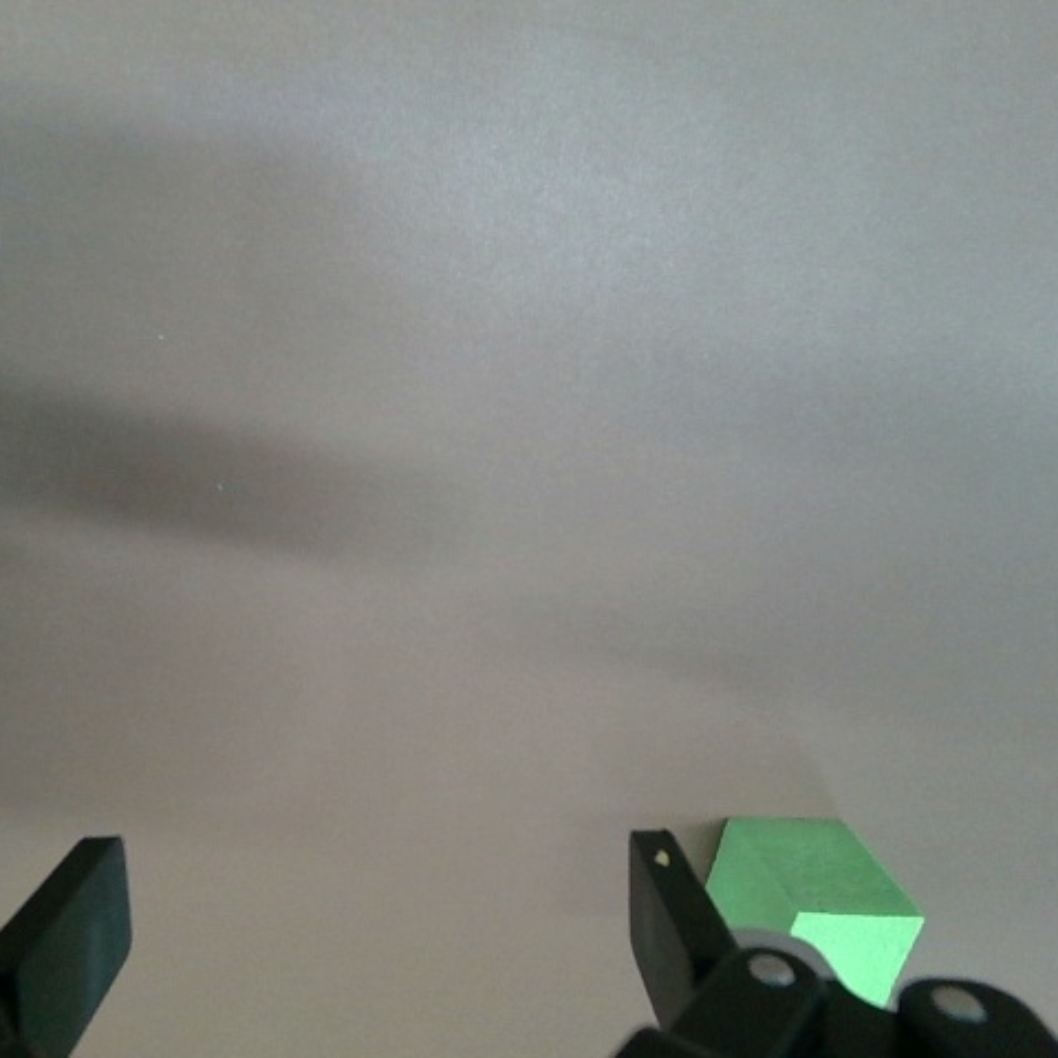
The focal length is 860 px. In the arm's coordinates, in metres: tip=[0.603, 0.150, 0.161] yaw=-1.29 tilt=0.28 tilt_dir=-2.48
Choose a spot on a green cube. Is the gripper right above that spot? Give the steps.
Green cube: pixel (823, 900)
Where the gripper would land: (355, 532)
Error right in the image ≈ 0.184 m
Error up in the image ≈ -0.157 m
Image right, in the arm's axes = (cos(yaw), sin(yaw)) = (cos(-1.29), sin(-1.29)) = (0.277, -0.961)
Image up, in the arm's axes = (-sin(yaw), cos(yaw)) = (0.961, 0.277)
Move = error right × image right + error up × image up = 0.184 × (0.277, -0.961) + (-0.157) × (0.961, 0.277) = (-0.100, -0.220) m
New position = tip + move = (0.603, 0.150) + (-0.100, -0.220) = (0.503, -0.070) m
Length of the move = √((-0.100)² + (-0.220)²) = 0.242 m
Lined up (within 0.02 m)? 0.242 ≥ 0.02, so no
